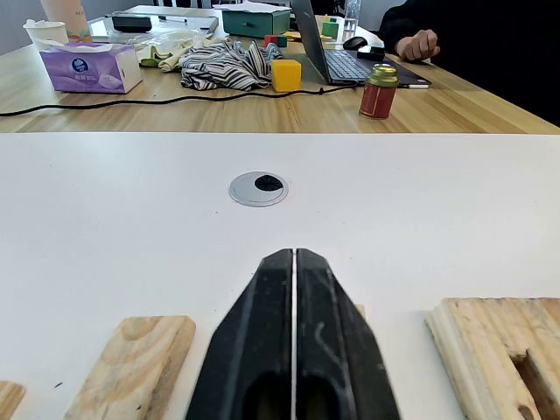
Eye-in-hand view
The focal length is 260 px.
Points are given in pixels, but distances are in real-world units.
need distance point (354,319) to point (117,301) About 17.5 centimetres apart.
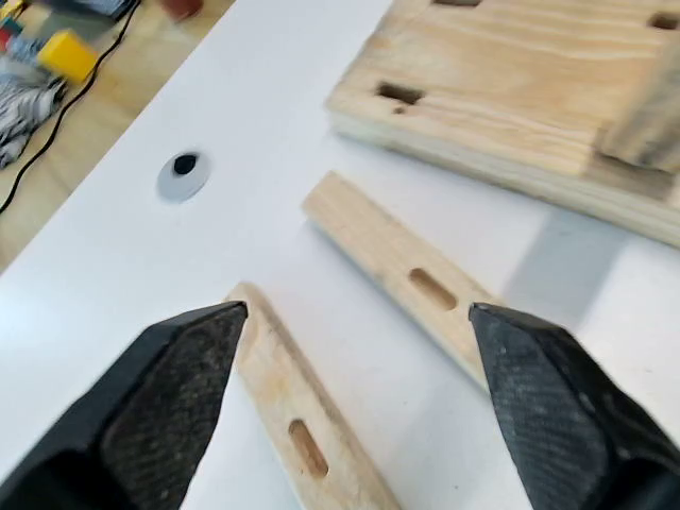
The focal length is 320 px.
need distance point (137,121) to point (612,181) About 44.4 centimetres apart.
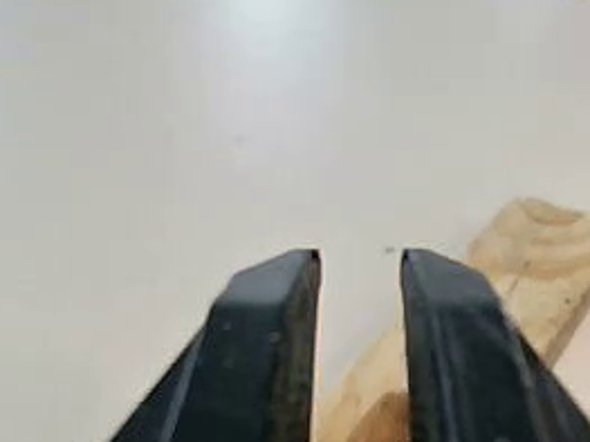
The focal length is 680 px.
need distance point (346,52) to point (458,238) About 13.0 centimetres apart.
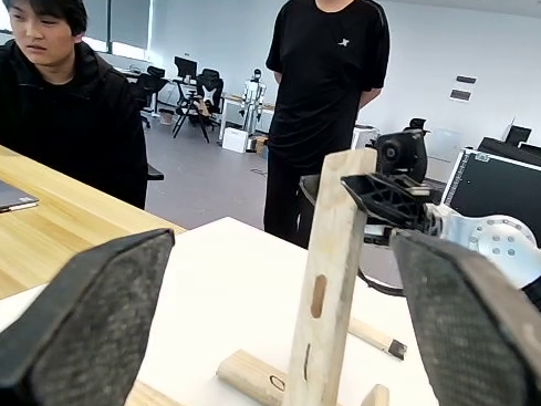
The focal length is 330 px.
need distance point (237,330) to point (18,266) About 34.8 centimetres apart.
